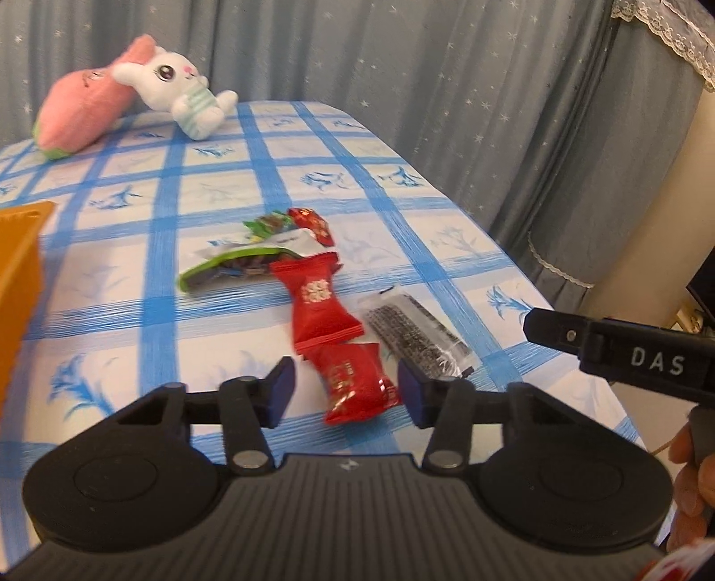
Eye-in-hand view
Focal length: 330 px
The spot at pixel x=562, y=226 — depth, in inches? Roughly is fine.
The spot at pixel x=562, y=226 sits about 40 inches away.
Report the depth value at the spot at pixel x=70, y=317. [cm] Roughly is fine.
19 centimeters from the camera.
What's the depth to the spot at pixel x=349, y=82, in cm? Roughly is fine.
72 centimeters from the camera.
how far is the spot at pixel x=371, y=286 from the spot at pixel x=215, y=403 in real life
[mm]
199 millimeters
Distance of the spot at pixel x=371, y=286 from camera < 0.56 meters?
Yes
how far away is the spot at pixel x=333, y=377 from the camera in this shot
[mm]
About 178 millimeters from the camera.
